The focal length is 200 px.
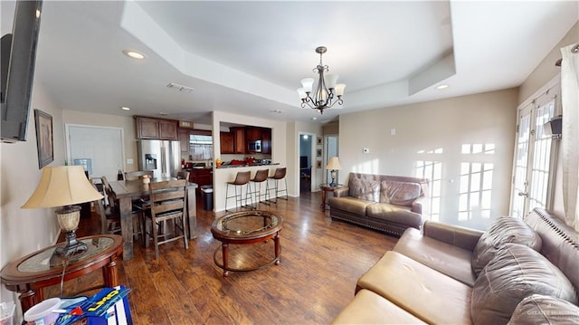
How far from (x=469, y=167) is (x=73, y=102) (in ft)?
22.8

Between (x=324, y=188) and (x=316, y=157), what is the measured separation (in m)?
2.10

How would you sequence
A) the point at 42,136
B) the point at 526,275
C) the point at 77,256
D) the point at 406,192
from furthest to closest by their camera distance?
the point at 406,192, the point at 42,136, the point at 77,256, the point at 526,275

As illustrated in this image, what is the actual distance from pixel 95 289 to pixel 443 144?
16.7 feet

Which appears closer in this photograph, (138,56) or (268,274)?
(138,56)

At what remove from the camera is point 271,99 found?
347 cm

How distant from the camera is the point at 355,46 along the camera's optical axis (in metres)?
2.25

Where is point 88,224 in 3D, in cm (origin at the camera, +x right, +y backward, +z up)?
(-362, -360, -111)

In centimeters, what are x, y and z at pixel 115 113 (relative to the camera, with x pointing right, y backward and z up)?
(-397, -456, 111)

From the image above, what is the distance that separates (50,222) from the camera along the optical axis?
280 cm

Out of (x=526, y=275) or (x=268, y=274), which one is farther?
(x=268, y=274)

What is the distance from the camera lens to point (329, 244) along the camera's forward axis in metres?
2.92

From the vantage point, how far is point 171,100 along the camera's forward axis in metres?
3.43

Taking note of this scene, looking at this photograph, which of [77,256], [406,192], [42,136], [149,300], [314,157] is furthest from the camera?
[314,157]

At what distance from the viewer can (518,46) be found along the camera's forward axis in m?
1.74

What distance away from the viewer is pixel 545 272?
3.27 feet

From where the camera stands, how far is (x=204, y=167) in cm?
646

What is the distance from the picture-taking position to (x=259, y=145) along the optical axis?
6766 mm

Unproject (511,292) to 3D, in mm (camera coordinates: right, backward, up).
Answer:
(1076, -971, -631)

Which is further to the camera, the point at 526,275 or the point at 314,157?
the point at 314,157

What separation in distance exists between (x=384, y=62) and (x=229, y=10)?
202 centimetres

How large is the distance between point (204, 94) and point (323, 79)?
183cm

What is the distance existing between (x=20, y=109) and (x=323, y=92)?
246 cm
